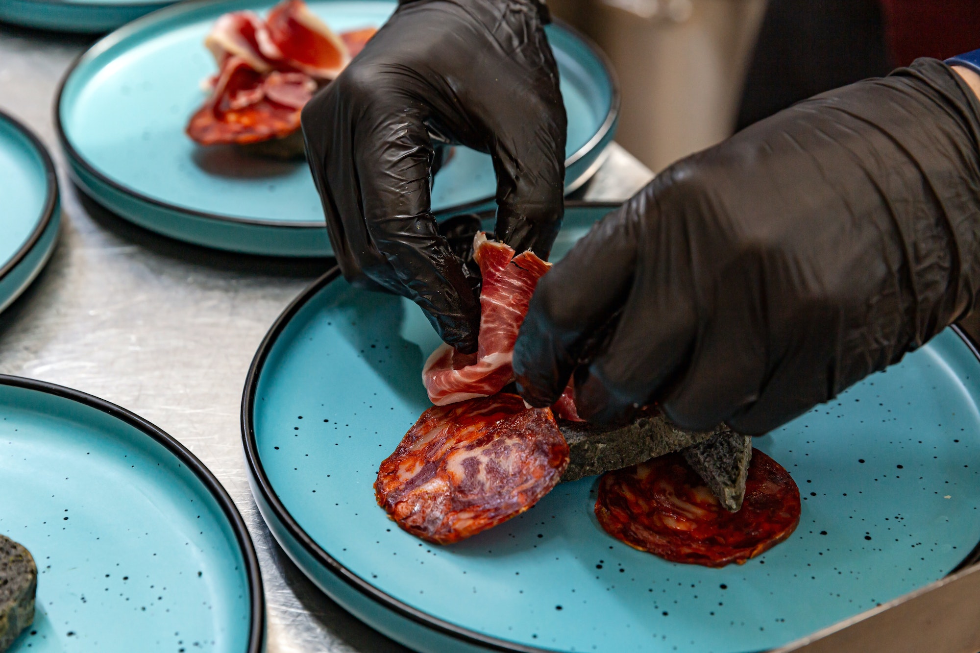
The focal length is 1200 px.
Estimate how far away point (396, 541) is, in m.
0.423
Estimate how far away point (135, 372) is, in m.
0.515
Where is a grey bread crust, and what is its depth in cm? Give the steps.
Location: (656, 441)
Edges: (564, 439), (747, 463)
Span in the image = √((747 − 564)² + (463 − 439)²) = 185 px
Actual span ≈ 6.7 cm
Depth = focal length × actual span / span in the image = 1200 × 6.7 / 185 = 43.5 cm
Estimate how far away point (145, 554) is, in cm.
42.1
